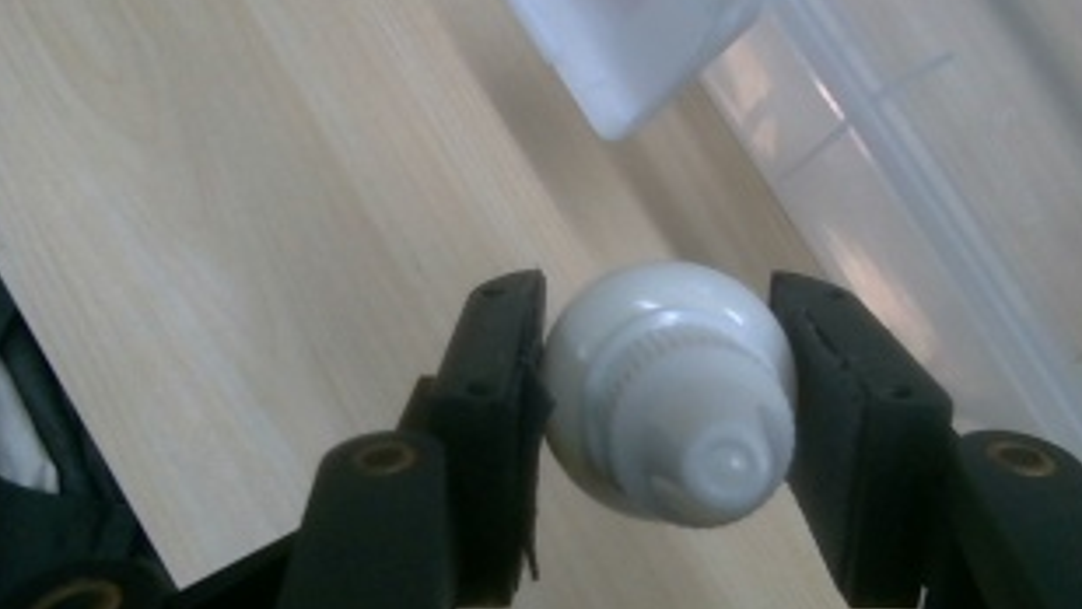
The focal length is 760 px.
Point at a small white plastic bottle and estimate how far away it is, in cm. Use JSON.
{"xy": [670, 369], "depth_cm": 7.7}
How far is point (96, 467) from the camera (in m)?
0.30
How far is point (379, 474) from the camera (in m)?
0.07
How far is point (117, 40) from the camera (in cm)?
23.5
